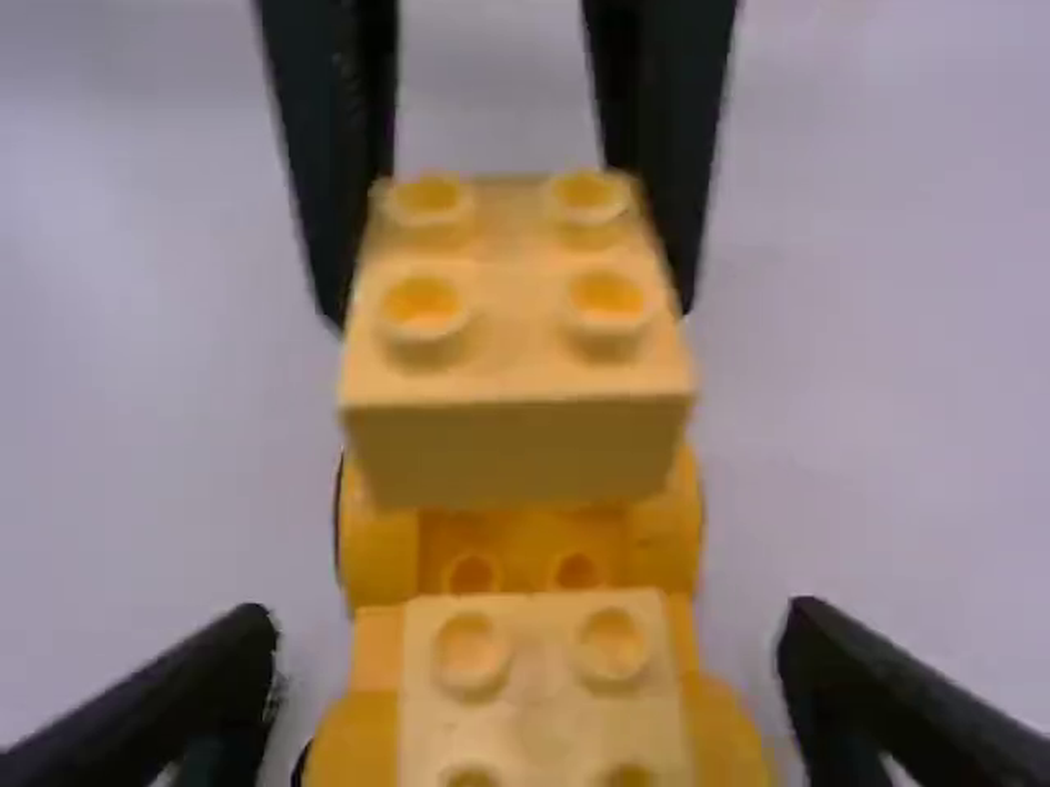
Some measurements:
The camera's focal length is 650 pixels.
Exceeds 0.02 m in width: the yellow block?
Yes.
closer to camera: the car or the yellow block? Answer in a sentence.
I'd say the yellow block.
